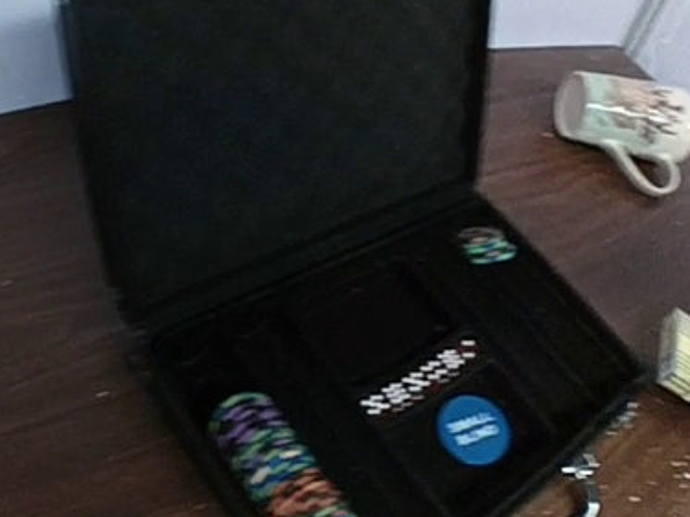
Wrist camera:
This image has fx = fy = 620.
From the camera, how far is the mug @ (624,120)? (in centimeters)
Around 59.0cm
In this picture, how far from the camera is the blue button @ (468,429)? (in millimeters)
Around 375mm
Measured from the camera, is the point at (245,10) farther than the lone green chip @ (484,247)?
No
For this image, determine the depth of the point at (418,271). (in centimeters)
Around 43.2cm
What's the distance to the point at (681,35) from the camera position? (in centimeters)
Around 82.7cm
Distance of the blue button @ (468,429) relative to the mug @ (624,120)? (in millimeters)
Around 393mm
